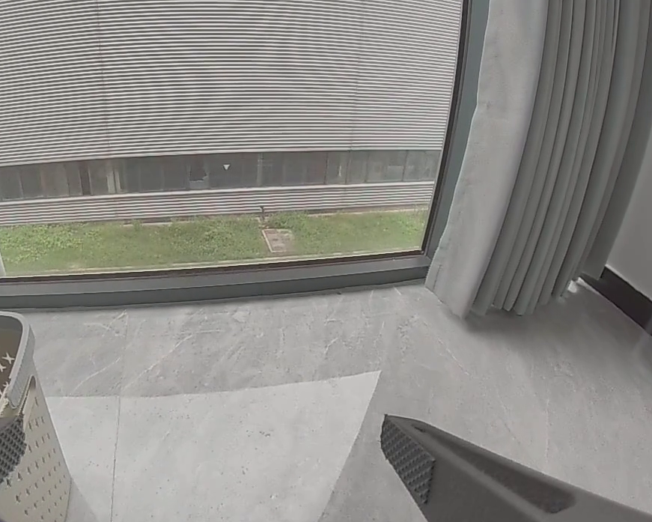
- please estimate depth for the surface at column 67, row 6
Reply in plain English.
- Approximately 61.5 centimetres.
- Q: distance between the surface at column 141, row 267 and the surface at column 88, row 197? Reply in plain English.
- They're about 25.8 centimetres apart.
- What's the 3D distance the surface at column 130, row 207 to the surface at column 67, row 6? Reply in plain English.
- roughly 52.8 centimetres
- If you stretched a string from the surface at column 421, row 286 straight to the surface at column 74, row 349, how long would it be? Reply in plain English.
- Roughly 101.9 centimetres in a straight line.
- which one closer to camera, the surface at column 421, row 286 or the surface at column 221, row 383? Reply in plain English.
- Closer: the surface at column 221, row 383
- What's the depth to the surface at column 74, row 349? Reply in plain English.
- 78.4 centimetres from the camera.
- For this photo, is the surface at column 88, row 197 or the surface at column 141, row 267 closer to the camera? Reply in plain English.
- The surface at column 88, row 197 is closer to the camera.
